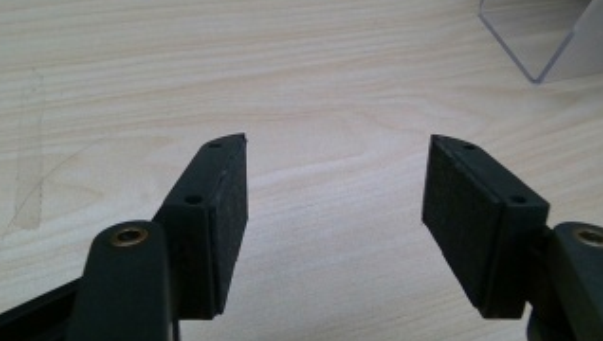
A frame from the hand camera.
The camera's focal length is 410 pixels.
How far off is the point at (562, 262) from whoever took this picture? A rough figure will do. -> ~7 cm
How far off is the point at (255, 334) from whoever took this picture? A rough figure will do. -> ~14 cm
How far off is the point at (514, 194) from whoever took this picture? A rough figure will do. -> ~8 cm
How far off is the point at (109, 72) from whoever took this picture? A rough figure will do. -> ~21 cm
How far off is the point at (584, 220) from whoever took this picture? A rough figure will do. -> ~17 cm
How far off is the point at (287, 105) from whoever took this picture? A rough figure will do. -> ~20 cm
